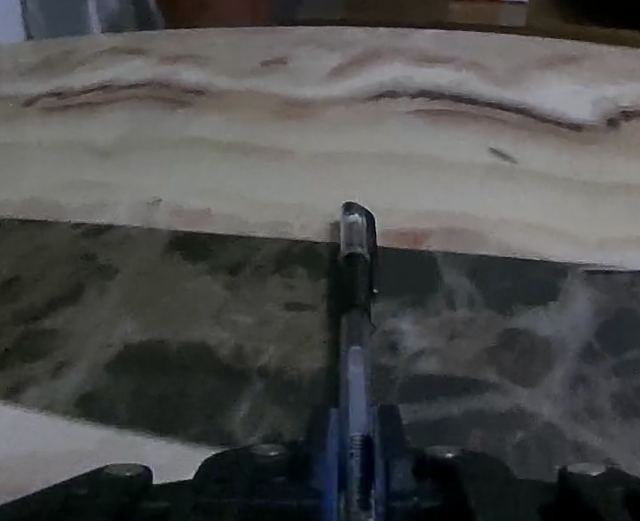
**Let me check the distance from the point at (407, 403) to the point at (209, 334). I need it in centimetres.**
Somewhere around 7.0 centimetres.

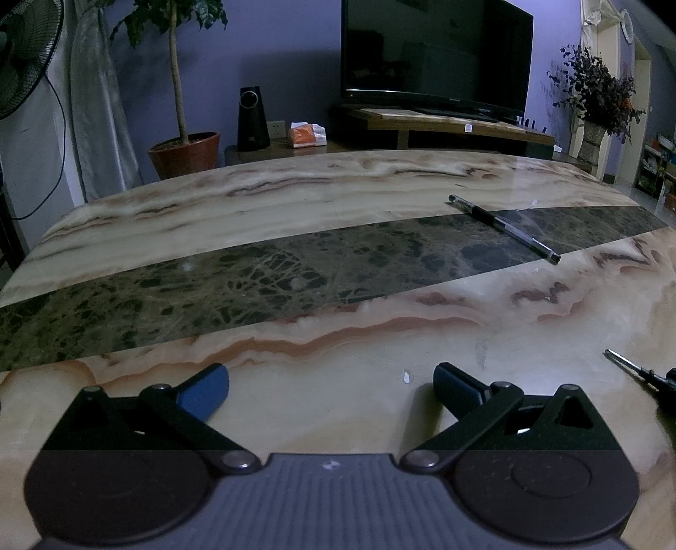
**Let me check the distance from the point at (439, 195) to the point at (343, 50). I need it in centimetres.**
Somewhere around 94.8 centimetres.

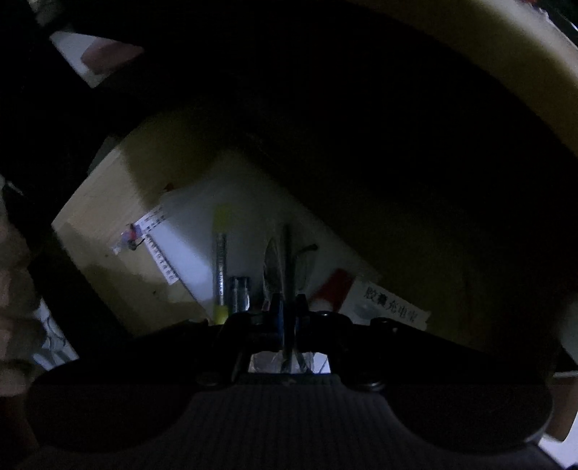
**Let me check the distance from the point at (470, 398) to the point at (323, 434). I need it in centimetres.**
Somewhere around 3.4 centimetres.

